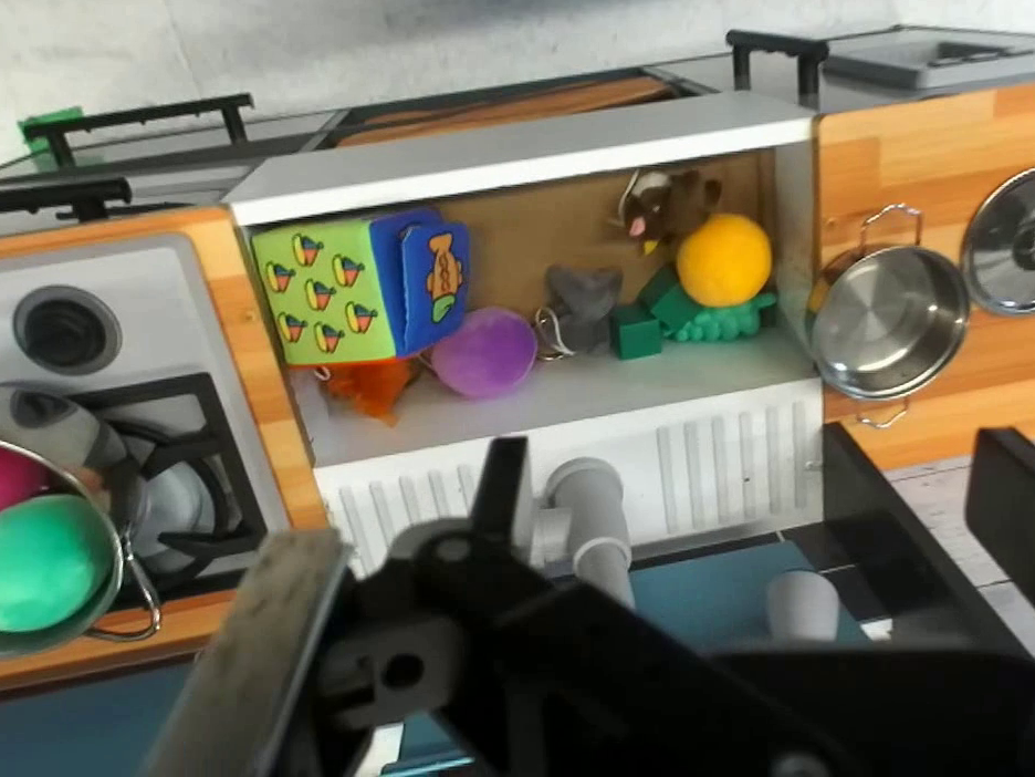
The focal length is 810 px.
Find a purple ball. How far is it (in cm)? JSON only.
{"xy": [484, 354], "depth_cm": 53.0}
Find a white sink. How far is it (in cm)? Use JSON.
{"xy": [736, 460], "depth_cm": 53.3}
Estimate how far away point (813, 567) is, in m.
0.527
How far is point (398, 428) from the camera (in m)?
0.517
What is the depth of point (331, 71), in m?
0.941
